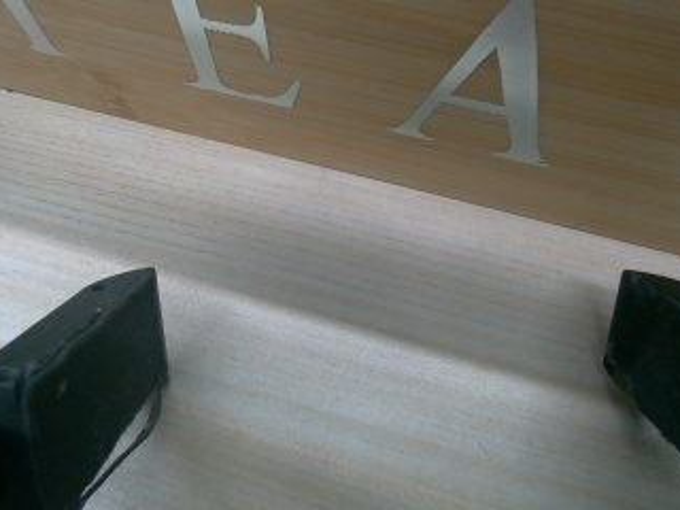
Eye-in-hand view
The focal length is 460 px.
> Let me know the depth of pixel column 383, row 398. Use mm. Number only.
93
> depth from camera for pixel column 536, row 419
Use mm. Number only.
91
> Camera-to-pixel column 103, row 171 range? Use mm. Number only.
119
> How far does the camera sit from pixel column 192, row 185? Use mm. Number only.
117
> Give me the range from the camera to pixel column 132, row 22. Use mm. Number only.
95
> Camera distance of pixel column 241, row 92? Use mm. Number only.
104
